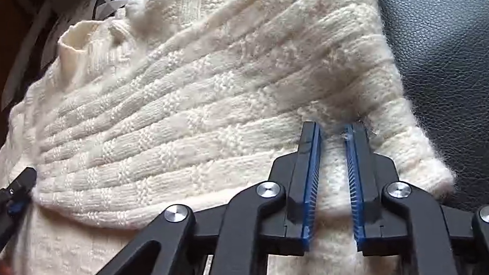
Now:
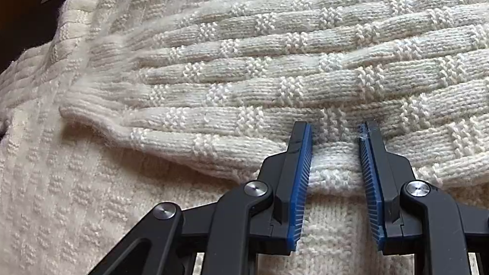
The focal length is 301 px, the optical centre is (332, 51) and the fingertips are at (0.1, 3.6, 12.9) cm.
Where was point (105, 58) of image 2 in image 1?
[28, 148]
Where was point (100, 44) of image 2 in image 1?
[25, 137]
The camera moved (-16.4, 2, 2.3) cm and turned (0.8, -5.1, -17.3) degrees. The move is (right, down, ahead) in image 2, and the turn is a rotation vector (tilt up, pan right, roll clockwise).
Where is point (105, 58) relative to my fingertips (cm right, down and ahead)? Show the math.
In image 1: (28, 148)
Lens distortion: too large to triangulate
Depth by eye ≈ 17.8 cm
Right of the camera ≈ -17.0 cm
Down from the camera ≈ 0.6 cm
From the fingertips = (right, down, depth) − fingertips = (-17.0, 0.6, 17.8) − (0.1, 3.6, 12.9) = (-17.1, -3.0, 4.9) cm
Between the fingers? no
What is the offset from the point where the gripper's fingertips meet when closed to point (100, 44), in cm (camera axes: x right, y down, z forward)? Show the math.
In image 1: (25, 137)
Lens distortion: too large to triangulate
Depth by eye ≈ 19.2 cm
Right of the camera ≈ -18.9 cm
Down from the camera ≈ -0.6 cm
From the fingertips = (right, down, depth) − fingertips = (-18.9, -0.6, 19.2) − (0.1, 3.6, 12.9) = (-19.0, -4.2, 6.3) cm
Between the fingers? no
